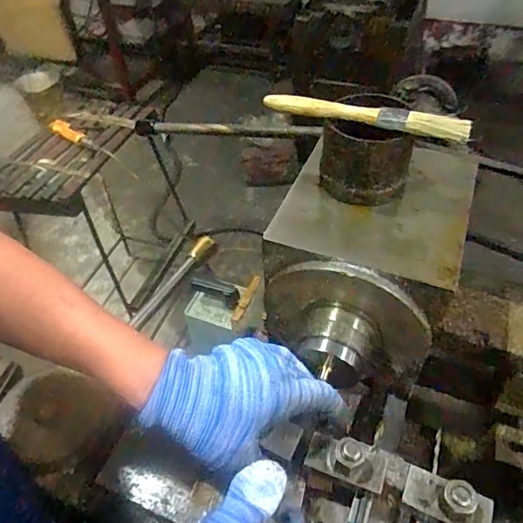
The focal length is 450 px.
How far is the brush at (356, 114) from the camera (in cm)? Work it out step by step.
Opposite edges: (264, 97), (470, 132)
Real span parallel to the image plane ~ 16.8 cm
Span in the image = sqrt((470 - 264)**2 + (132 - 97)**2) = 209 px
Distance = focal length * real span / span in the image = 450 * 16.8 / 209 = 36.2 cm
